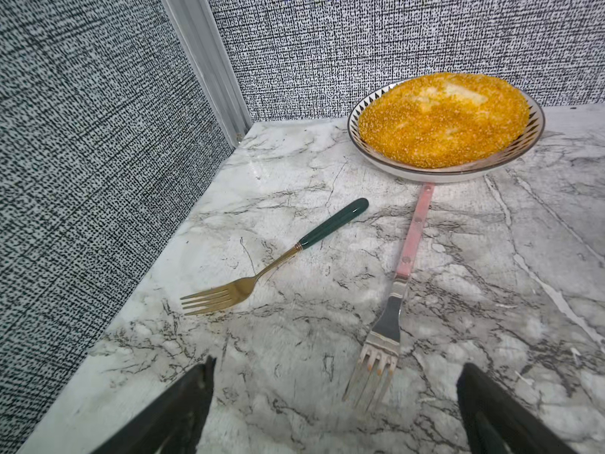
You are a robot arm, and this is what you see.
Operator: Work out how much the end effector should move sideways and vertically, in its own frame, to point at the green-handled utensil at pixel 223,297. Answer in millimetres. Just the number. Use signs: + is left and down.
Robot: +92, +60
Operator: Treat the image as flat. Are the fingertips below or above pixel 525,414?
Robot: above
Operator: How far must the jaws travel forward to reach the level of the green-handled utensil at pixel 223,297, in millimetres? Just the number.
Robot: 111
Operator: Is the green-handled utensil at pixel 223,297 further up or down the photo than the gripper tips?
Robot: up
